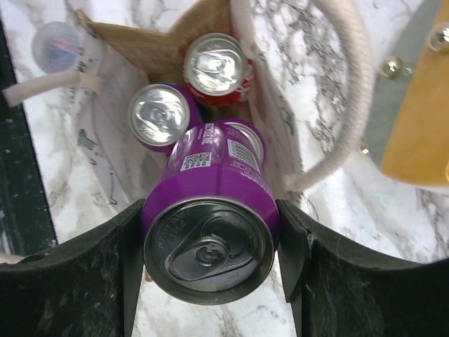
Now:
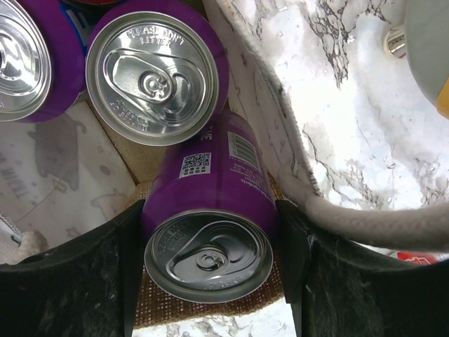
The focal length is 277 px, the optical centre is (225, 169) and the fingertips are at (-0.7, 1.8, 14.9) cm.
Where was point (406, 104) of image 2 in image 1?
[380, 189]
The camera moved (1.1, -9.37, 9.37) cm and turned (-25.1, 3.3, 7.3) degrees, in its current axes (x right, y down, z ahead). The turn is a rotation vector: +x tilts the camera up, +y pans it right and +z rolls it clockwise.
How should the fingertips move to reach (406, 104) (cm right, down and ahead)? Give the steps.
Same point in image 1: (380, 189)
Lens distortion: small
Corrected for the turn = (380, 189) rotated by (25.1, -3.3, -7.3) degrees = (365, 44)
Shift in y = 44 − 104 = -60 px
Pixels from centre = 44 − 169 = -125 px
Depth = (focal length × move down − pixels from centre × move ahead) ÷ shift = (277 × (-9.37) − (-125) × 9.37) ÷ (-60) = (-2595.49 − (-1171.25)) ÷ (-60) = -1424.24 ÷ (-60) = 23.7 cm
Right of the camera ≈ 15.6 cm
Down from the camera ≈ -5.7 cm
Offset = (right, down, depth) − fingertips = (15.6, -5.7, 23.7) − (-0.7, 1.8, 14.9) = (16.3, -7.5, 8.8) cm
If I closed now, would that point be between the fingertips? no
